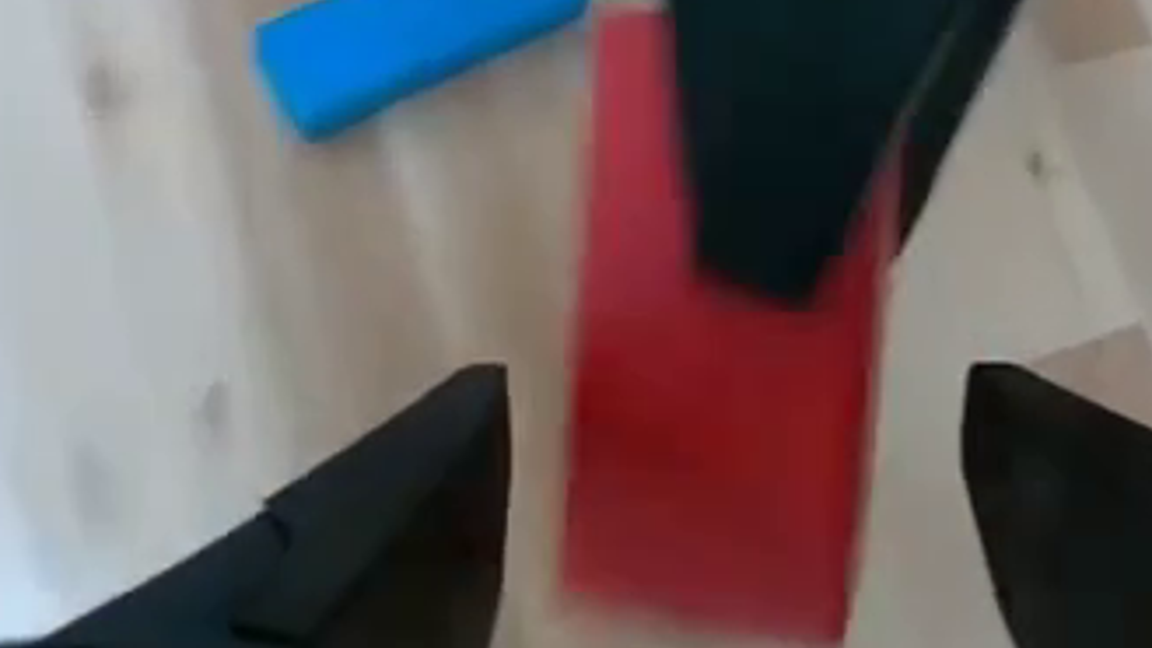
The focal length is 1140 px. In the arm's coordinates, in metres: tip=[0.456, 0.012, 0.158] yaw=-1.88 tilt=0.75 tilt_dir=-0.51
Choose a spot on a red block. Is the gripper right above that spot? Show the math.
Red block: at (726, 383)
Where the gripper would land: (734, 422)
Error right in the picture ≈ -0.002 m
Error up in the picture ≈ 0.002 m
Picture right, in the arm's axes = (cos(yaw), sin(yaw)) = (cos(-1.88), sin(-1.88)) = (-0.304, -0.953)
Picture up, in the arm's axes = (-sin(yaw), cos(yaw)) = (0.953, -0.304)
Move = error right × picture right + error up × picture up = -0.002 × (-0.304, -0.953) + 0.002 × (0.953, -0.304) = (0.003, 0.001) m
New position = tip + move = (0.456, 0.012) + (0.003, 0.001) = (0.459, 0.013) m
Length of the move = √(0.003² + 0.001²) = 0.003 m
Lined up (within 0.02 m)? 0.003 < 0.02, so yes
